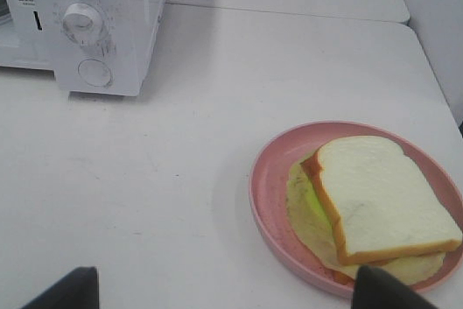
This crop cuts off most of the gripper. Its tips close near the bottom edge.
How much up-down offset separates the microwave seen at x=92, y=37 from the TCP's approach line in the tool frame? (in cm)
5.3 centimetres up.
Determine the axial distance between the fingertips and the sandwich. (in cm)
Approximately 25.0 centimetres.
Say the depth of the microwave. (in cm)
Approximately 43.5 centimetres.
